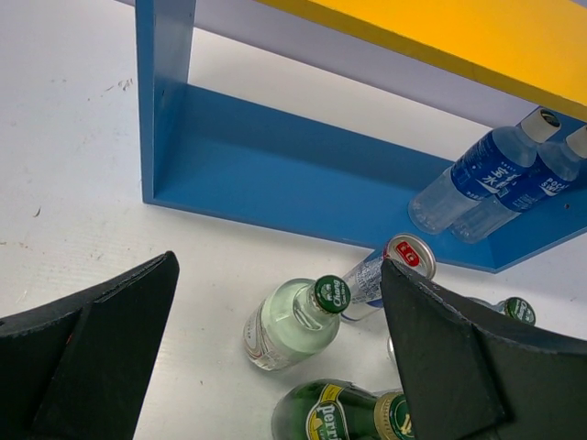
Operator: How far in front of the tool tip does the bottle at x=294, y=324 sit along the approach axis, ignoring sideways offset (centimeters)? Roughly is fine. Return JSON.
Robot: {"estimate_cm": 3}
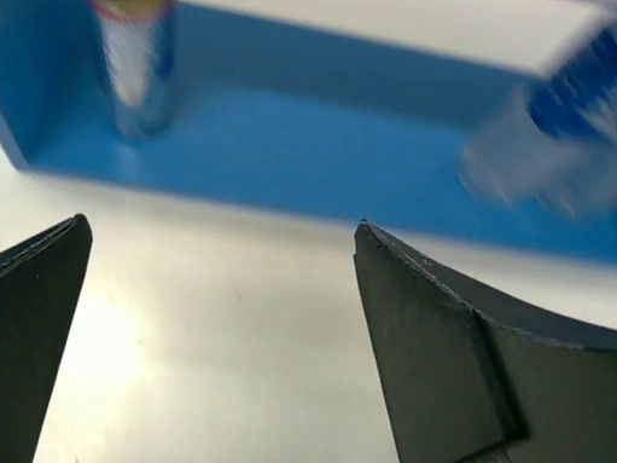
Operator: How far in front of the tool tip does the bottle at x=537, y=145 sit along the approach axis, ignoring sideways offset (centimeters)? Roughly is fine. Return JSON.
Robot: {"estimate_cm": 14}
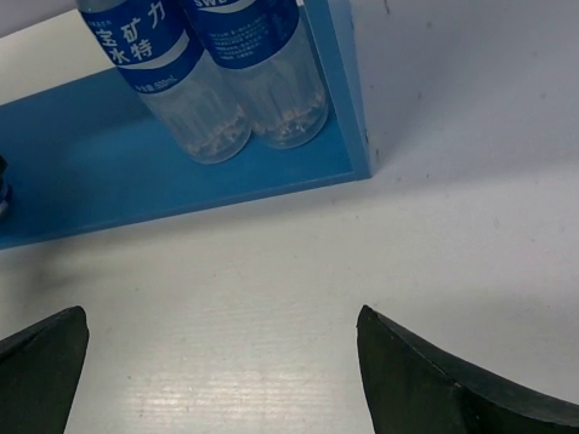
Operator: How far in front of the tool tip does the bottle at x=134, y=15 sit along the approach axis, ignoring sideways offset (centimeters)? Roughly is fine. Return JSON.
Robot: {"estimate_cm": 21}
